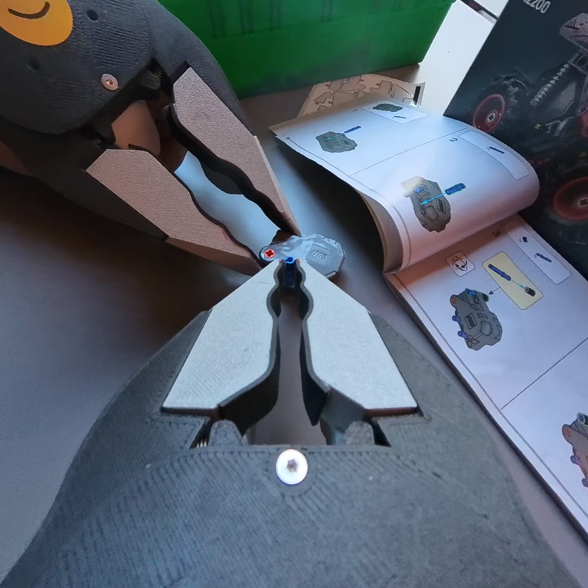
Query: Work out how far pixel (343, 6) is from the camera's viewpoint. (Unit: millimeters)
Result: around 211 millimeters
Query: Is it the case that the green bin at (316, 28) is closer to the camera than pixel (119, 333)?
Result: no
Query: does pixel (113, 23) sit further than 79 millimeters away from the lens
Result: yes
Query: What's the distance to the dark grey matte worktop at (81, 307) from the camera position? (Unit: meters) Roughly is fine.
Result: around 0.17 meters
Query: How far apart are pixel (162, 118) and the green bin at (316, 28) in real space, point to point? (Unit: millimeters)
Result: around 178 millimeters
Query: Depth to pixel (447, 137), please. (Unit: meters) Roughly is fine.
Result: around 0.19 meters
